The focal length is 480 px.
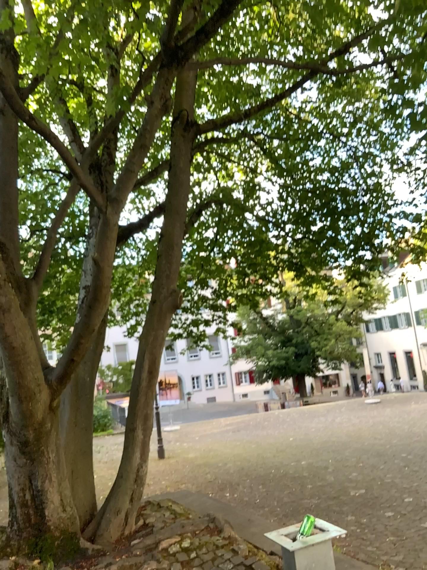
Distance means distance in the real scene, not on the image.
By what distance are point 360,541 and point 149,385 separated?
7.46ft

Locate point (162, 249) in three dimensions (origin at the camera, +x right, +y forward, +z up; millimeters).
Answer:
(-464, 4406, 273)

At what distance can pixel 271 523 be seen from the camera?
4.40 meters

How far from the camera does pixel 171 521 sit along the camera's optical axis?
13.6 feet

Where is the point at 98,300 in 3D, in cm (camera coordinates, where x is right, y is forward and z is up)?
(-82, 342, -16)

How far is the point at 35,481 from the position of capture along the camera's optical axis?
3773 millimetres

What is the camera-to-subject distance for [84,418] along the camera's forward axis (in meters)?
4.49

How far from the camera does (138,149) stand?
307 centimetres

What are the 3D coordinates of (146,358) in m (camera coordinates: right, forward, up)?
(-0.61, 4.43, -0.74)

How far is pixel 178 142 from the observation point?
4.53 m

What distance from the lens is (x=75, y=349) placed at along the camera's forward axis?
367 cm

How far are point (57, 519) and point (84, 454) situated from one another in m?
0.65

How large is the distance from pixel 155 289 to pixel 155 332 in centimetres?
39

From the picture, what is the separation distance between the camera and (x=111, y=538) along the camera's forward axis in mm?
3881

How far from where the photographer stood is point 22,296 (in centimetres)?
323

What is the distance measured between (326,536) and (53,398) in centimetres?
221
